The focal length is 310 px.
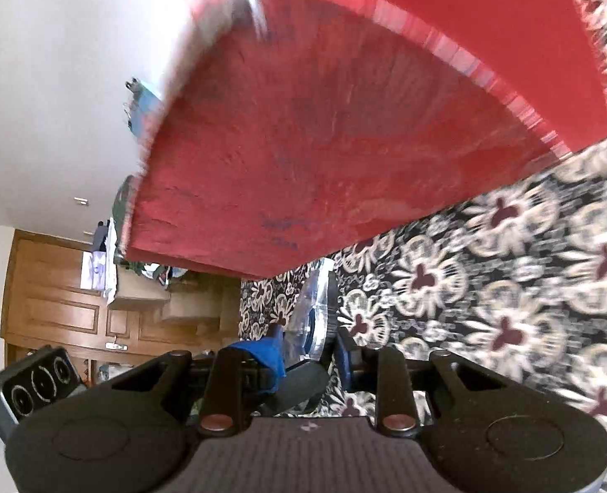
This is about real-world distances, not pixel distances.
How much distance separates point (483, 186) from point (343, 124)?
0.231 feet

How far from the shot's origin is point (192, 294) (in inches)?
46.59

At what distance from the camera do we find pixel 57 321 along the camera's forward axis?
177.7 centimetres

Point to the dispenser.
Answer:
(311, 317)

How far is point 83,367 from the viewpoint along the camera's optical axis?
6.143 ft

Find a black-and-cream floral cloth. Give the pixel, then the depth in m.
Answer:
[498, 317], 0.106 m

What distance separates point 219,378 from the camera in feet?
0.24

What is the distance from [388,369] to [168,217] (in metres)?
0.12

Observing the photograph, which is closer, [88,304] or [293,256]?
[293,256]

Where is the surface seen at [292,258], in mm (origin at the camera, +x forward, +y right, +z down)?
(218, -8, 9)

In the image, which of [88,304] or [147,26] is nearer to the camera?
[147,26]

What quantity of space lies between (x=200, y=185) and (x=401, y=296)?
0.11 meters

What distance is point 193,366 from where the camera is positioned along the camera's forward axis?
0.09 metres

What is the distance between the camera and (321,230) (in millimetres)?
168

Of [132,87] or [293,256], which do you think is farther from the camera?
[132,87]

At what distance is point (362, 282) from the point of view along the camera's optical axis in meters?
0.18

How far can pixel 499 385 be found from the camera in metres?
0.06

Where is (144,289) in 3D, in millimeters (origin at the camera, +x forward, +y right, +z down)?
(1047, -594, 157)

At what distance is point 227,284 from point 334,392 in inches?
44.46
